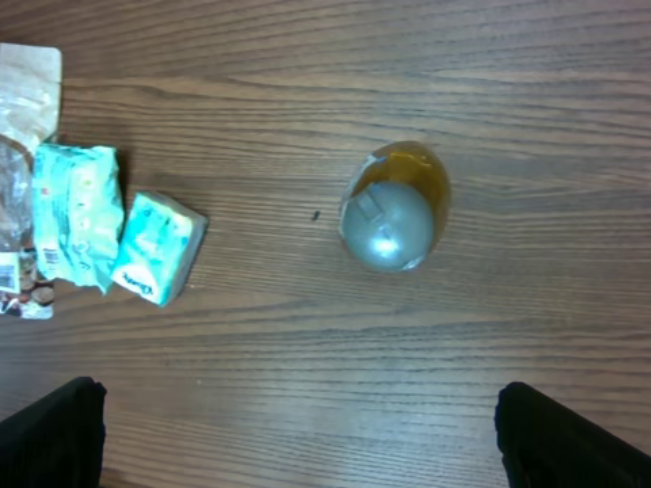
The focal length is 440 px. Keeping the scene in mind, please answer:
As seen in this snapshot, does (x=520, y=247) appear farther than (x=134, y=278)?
No

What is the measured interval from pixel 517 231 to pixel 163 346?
11.46 inches

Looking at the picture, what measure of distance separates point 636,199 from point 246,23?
0.933 feet

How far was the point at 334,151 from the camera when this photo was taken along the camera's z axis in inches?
12.29

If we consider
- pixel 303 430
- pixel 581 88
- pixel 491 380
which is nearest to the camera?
pixel 581 88

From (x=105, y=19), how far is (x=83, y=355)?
28.3 centimetres

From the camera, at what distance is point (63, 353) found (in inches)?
15.35

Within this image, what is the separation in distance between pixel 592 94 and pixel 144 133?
12.30 inches

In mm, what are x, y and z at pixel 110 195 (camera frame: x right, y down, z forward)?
(-164, -37, 329)

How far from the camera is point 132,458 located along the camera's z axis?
1.300ft

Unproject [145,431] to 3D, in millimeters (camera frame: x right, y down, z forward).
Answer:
(-161, 168, 388)

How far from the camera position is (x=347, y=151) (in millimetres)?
310

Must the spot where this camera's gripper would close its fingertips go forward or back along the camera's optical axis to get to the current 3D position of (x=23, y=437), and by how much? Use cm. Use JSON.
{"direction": "back", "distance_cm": 2.7}

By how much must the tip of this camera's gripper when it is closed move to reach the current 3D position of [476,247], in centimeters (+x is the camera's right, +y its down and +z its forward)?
(10.7, -3.2, 21.1)

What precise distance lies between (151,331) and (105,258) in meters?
0.07

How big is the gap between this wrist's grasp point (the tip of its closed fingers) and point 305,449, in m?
0.30

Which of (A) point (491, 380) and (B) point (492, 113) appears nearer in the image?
(B) point (492, 113)

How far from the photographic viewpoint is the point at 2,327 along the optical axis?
399 millimetres

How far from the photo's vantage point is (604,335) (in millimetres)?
300

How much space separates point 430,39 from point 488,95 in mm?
53

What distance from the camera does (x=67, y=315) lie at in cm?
38.1

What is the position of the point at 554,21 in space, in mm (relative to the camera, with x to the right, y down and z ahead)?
(141, -138, 273)

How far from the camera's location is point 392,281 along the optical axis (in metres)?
0.32

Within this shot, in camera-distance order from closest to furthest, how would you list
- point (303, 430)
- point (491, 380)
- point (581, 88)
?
point (581, 88) → point (491, 380) → point (303, 430)

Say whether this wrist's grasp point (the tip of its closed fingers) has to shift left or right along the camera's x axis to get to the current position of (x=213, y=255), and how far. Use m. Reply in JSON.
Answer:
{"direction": "left", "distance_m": 0.085}

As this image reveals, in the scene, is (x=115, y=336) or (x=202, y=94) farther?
(x=115, y=336)

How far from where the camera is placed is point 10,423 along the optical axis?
70mm
